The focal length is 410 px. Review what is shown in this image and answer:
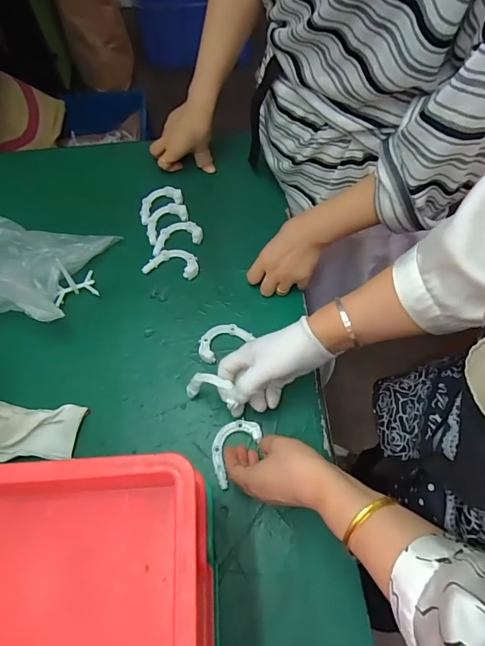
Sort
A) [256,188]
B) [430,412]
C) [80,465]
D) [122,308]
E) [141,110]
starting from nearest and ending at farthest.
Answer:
[80,465]
[430,412]
[122,308]
[256,188]
[141,110]

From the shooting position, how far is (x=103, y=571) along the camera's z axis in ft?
1.084

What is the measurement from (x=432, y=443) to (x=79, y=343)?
45.9 centimetres

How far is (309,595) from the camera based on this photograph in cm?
44.8

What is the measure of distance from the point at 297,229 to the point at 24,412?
1.385 ft

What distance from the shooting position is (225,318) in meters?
0.590

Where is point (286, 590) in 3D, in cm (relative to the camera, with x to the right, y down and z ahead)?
(4.9, 29.7, 44.9)

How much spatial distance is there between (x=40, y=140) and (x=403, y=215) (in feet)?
5.063

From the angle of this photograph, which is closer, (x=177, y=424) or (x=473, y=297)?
(x=473, y=297)

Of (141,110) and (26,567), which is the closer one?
(26,567)

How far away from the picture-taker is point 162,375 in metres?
0.558

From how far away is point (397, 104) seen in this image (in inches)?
16.84

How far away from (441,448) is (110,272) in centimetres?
49.7

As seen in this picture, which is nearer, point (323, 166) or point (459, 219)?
point (459, 219)

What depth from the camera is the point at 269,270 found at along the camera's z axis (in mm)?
570

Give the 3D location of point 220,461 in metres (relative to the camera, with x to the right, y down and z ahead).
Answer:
(-0.027, 0.172, 0.502)

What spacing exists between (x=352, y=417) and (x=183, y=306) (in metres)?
0.841

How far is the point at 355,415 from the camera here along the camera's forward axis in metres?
1.253

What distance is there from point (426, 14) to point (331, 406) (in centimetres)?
107.7

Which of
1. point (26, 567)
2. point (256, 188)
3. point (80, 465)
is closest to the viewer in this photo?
point (80, 465)

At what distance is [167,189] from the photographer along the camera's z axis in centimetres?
67.7

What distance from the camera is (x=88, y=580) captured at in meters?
0.328

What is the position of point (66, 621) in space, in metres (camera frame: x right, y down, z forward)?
(-0.137, 0.232, 0.314)
